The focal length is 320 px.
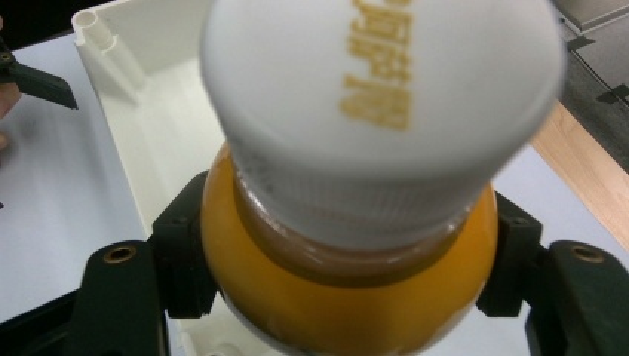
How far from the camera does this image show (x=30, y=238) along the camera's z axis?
271 mm

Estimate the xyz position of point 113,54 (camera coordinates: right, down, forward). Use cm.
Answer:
(-17.4, -10.8, 27.9)

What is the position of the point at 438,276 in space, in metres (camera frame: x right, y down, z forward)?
(0.025, 0.020, 0.065)

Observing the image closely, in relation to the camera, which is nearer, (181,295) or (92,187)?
(181,295)

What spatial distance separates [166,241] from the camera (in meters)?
0.072

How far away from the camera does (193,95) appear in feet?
1.067

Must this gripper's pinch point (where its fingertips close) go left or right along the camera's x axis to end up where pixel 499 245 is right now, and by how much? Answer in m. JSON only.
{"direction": "right", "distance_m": 0.035}

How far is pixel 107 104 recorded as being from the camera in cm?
28.9

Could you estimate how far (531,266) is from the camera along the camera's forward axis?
0.238 ft

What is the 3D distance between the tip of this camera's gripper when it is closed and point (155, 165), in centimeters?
23.9

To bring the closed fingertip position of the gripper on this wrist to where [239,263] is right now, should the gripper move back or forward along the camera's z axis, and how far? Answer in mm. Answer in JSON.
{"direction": "back", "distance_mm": 46}

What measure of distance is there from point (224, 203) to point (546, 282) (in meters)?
0.070

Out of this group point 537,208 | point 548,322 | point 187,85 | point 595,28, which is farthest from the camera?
point 595,28

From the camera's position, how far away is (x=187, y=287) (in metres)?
0.075

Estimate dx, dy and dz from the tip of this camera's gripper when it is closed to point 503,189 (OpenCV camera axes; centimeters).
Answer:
(16.6, 0.4, 18.4)

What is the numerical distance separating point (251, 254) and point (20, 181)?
34.1 centimetres

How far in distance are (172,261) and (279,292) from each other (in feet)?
0.090

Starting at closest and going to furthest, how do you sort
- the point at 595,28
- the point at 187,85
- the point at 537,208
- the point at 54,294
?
the point at 54,294 < the point at 537,208 < the point at 187,85 < the point at 595,28

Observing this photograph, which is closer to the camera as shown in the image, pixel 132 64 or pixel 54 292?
pixel 54 292

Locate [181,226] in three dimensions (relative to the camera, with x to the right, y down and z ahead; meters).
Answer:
(-0.029, 0.011, 0.072)

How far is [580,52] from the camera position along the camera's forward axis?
4.209 ft

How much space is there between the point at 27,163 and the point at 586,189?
0.540 m

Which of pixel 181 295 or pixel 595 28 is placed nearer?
pixel 181 295

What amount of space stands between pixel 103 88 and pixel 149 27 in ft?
0.223

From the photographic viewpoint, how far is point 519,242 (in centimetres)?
7.4

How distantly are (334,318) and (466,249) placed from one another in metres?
0.031

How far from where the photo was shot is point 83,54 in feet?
0.839
